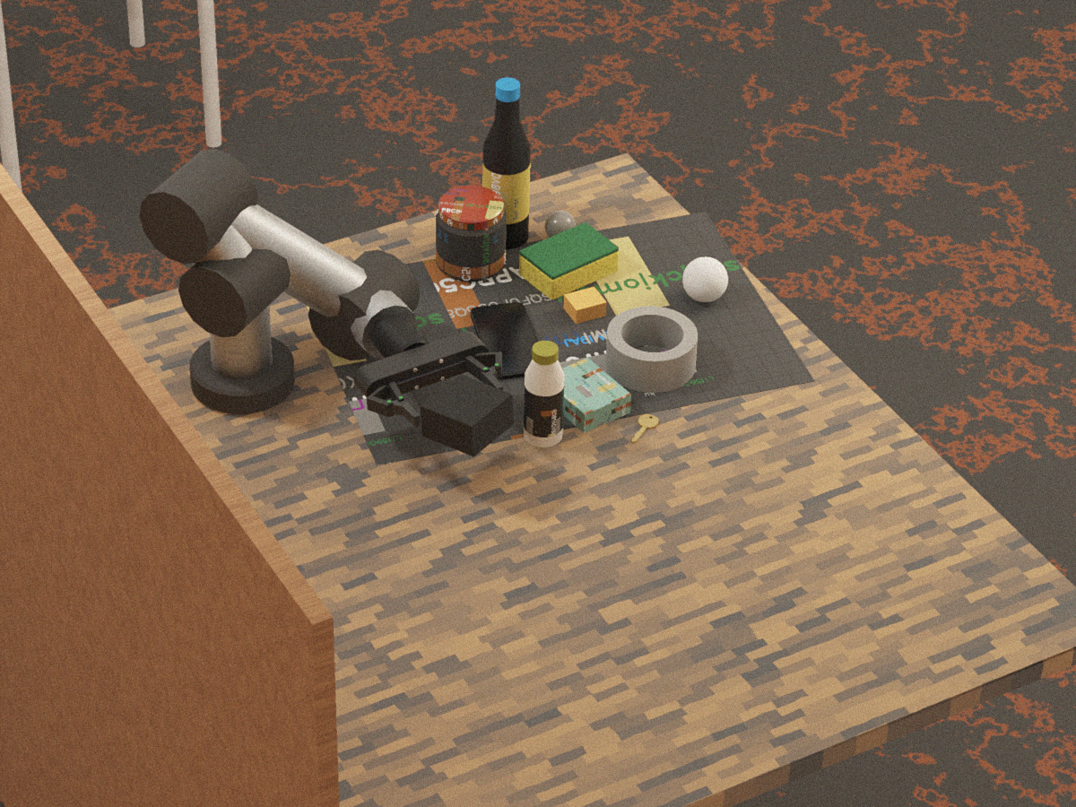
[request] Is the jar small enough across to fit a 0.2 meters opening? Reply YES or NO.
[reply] YES
